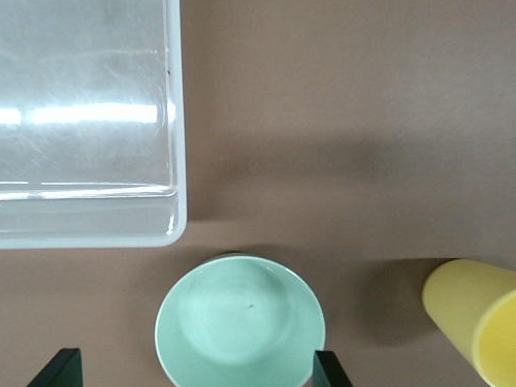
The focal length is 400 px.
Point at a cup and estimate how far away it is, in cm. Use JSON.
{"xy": [490, 309], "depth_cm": 24.0}
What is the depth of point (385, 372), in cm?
33.9
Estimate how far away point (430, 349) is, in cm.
33.6
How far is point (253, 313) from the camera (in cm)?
32.3
